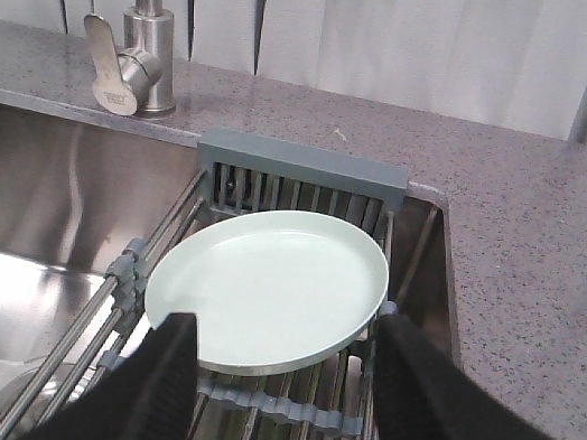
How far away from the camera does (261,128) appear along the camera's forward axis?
0.554m

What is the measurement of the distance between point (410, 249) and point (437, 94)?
0.215 meters

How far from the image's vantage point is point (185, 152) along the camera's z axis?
526mm

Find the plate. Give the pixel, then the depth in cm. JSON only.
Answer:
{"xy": [270, 289], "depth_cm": 43.8}

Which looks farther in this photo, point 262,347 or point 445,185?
point 445,185

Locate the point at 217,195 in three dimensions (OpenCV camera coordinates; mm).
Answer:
(-74, -24, 537)

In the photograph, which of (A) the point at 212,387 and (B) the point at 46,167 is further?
(B) the point at 46,167

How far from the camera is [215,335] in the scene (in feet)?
1.300

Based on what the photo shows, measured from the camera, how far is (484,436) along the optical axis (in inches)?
2.91

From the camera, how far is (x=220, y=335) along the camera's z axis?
0.396m

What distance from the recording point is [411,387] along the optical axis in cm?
10.0

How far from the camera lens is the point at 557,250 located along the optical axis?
0.442m

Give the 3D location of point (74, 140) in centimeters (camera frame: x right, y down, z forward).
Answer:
(-21.2, -7.7, 53.5)

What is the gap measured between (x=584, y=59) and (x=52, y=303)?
61.6cm

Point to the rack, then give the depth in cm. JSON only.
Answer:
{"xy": [303, 170], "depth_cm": 50.1}

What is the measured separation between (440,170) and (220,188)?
213 mm

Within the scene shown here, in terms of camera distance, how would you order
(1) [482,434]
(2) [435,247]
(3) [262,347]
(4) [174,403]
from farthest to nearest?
(2) [435,247]
(3) [262,347]
(4) [174,403]
(1) [482,434]

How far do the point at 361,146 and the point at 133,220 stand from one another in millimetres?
244

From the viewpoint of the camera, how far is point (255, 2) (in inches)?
24.49
